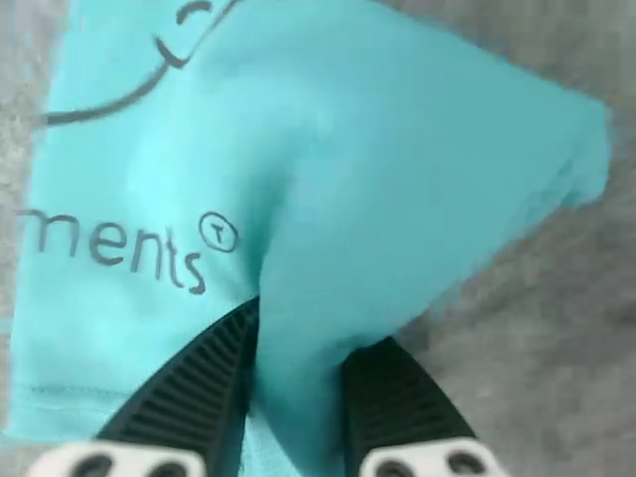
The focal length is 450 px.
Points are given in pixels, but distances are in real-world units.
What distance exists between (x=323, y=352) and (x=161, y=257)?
65 millimetres

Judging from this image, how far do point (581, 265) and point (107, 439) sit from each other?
13.4cm

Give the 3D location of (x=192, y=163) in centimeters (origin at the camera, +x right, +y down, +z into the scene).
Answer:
(-4.1, -2.3, 13.7)

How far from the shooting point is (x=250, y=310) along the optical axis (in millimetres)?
124

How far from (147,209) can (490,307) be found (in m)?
0.114

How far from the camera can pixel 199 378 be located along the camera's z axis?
0.096 meters

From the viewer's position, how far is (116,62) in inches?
5.29

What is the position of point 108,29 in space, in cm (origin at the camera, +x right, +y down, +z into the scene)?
(-6.5, -6.2, 13.3)

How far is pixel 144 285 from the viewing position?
0.484 feet

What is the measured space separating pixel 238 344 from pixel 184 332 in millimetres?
47

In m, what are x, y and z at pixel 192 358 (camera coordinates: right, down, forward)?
(-0.031, 0.027, 0.102)

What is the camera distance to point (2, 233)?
0.159 metres

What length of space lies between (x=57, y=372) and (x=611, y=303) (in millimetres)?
186

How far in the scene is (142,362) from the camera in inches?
5.93

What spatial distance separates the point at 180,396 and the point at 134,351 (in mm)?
70

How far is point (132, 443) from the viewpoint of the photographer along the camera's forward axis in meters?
0.077

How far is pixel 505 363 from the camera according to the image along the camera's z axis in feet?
0.488

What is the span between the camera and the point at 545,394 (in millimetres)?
149
